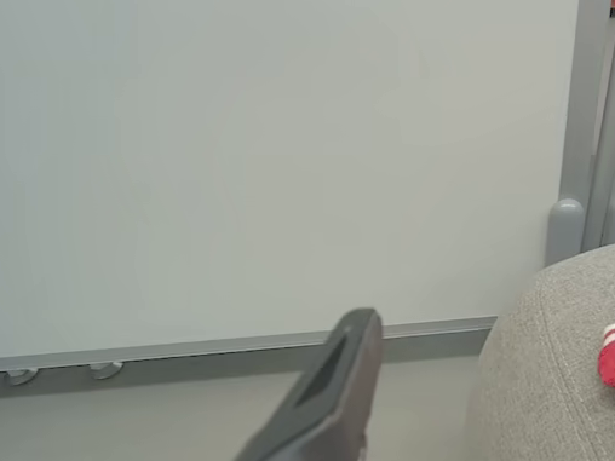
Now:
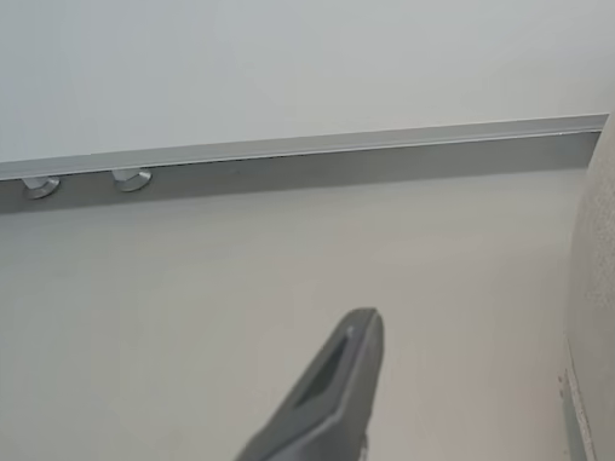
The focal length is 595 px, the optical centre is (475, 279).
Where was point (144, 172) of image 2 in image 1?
[116, 362]
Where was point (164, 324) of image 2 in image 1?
out of view
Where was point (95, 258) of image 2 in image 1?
[68, 440]
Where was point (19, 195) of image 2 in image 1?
[2, 382]
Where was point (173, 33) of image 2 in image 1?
[165, 261]
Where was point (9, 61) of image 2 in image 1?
[24, 280]
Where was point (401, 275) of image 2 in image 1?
hidden
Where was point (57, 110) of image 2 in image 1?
[56, 317]
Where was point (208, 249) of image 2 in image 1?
[172, 431]
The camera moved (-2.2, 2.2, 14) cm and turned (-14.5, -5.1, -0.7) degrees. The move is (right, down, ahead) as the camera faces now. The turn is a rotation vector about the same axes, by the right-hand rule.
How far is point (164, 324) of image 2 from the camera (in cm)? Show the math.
Match in image 1: out of view, so can't triangulate
Estimated depth ≈ 52.7 cm
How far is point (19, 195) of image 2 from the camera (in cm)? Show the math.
Match in image 1: (2, 382)
Lens distortion: too large to triangulate
Estimated depth ≈ 65.0 cm
